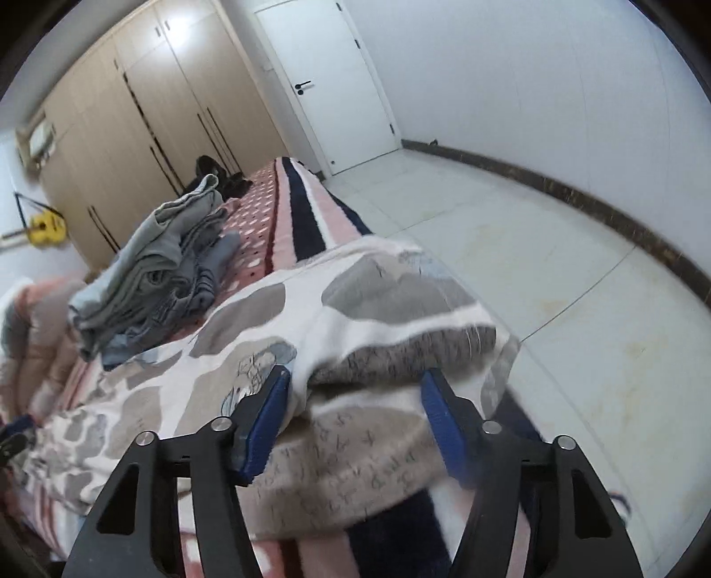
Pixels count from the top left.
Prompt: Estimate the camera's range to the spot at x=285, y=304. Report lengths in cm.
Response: 19.3

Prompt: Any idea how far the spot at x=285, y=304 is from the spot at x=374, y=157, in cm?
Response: 273.5

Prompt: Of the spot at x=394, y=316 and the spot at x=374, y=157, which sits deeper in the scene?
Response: spot at x=374, y=157

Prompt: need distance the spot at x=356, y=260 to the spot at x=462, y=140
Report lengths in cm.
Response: 189.2

